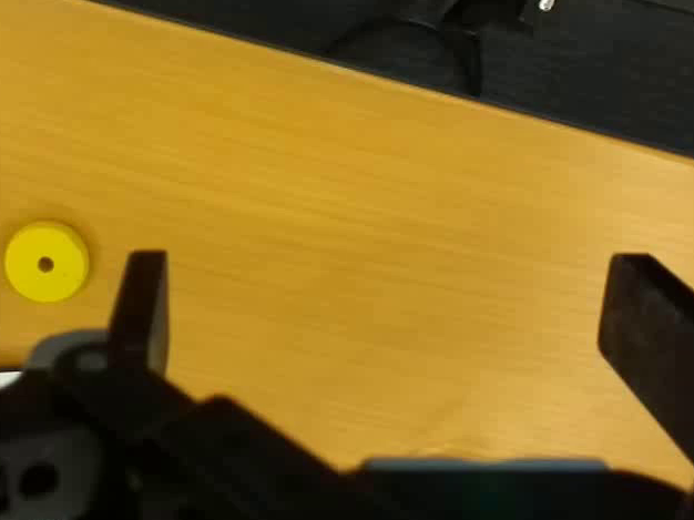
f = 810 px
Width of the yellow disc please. ~38 mm
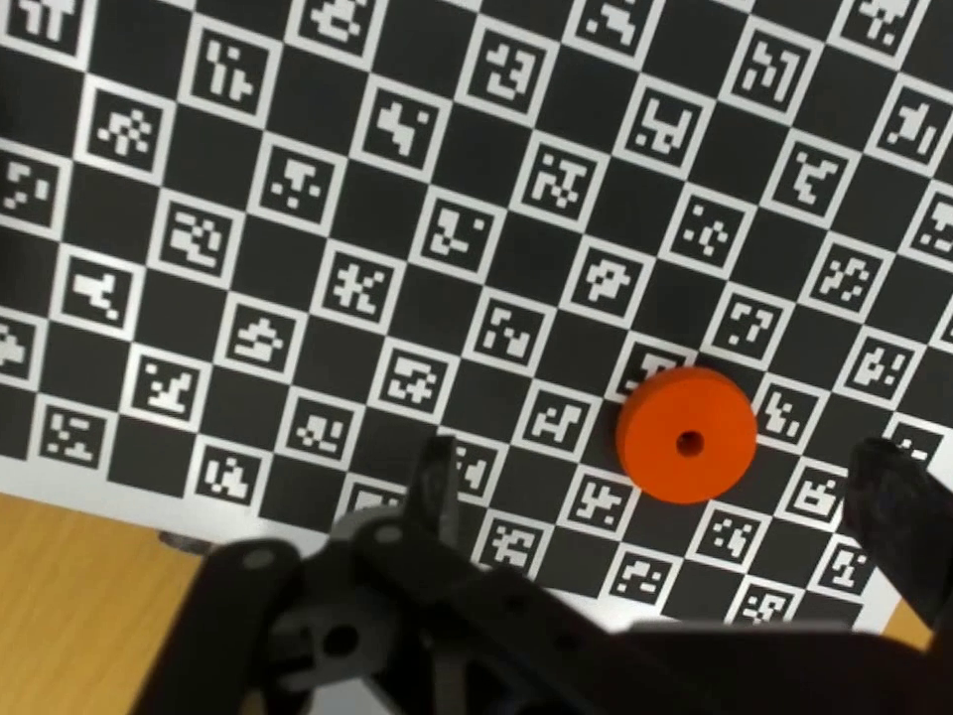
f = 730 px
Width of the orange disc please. ~37 mm
